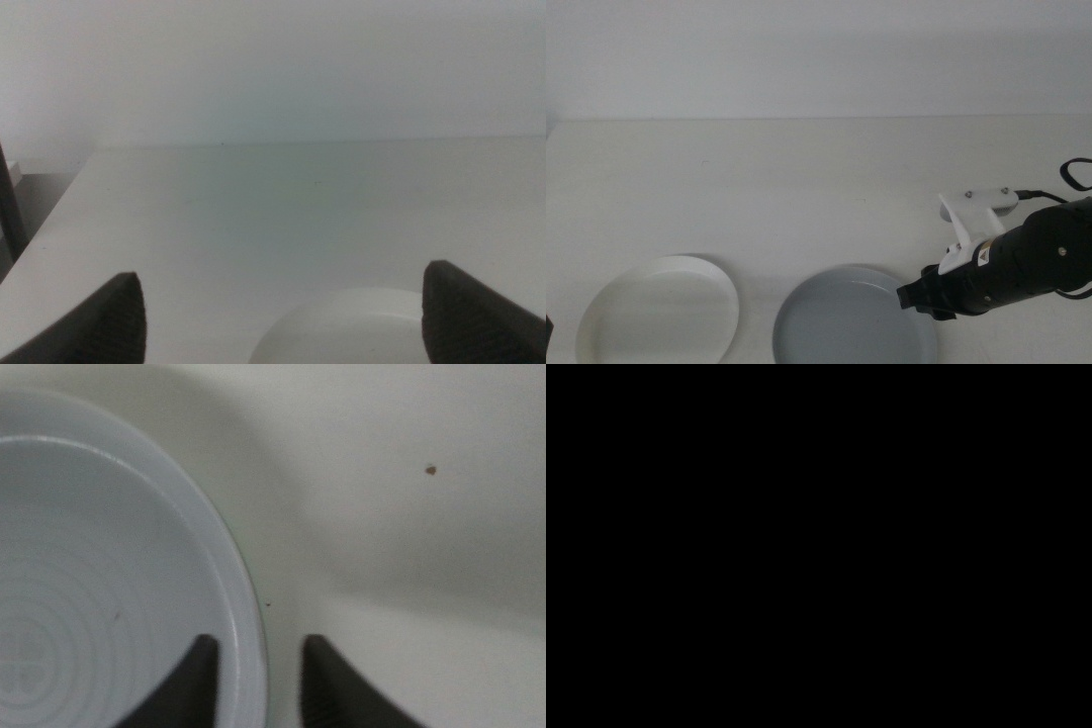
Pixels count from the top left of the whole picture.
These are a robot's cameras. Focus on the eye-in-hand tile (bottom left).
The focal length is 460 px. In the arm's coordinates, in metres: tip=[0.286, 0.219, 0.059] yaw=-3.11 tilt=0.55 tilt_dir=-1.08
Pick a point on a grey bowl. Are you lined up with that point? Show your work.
Grey bowl: pixel (63, 587)
Going straight down, the gripper lands at: (290, 648)
Error right in the image ~ -0.092 m
Error up in the image ~ 0.023 m
Image right, in the arm's axes = (cos(yaw), sin(yaw)) = (cos(-3.11), sin(-3.11)) = (-1.000, -0.032)
Image up, in the arm's axes = (-sin(yaw), cos(yaw)) = (0.032, -1.000)
Move = error right * image right + error up * image up = -0.092 * (-1.000, -0.032) + 0.023 * (0.032, -1.000) = (0.093, -0.020) m
Target = tip + move = (0.286, 0.219) + (0.093, -0.020) = (0.379, 0.199) m
Length of the move = sqrt(0.093**2 + (-0.020)**2) = 0.095 m
Lined up (within 0.02 m)? 0.095 >= 0.02, so no
